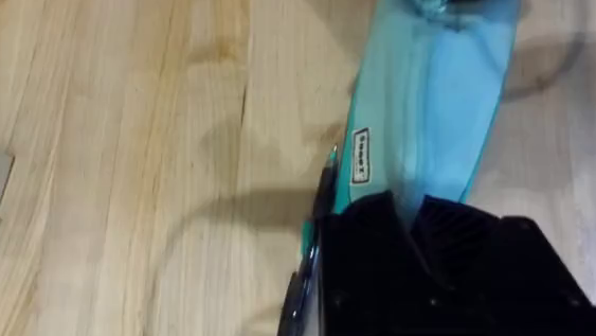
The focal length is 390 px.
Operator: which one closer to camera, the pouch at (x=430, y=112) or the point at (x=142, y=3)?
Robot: pouch at (x=430, y=112)
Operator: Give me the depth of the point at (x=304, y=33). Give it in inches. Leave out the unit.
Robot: 11.4
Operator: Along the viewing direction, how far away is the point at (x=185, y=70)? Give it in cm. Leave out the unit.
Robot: 29.5
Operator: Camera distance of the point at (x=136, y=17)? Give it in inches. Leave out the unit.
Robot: 12.1
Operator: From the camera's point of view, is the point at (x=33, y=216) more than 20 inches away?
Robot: no
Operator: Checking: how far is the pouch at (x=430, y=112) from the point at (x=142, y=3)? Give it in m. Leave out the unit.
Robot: 0.249
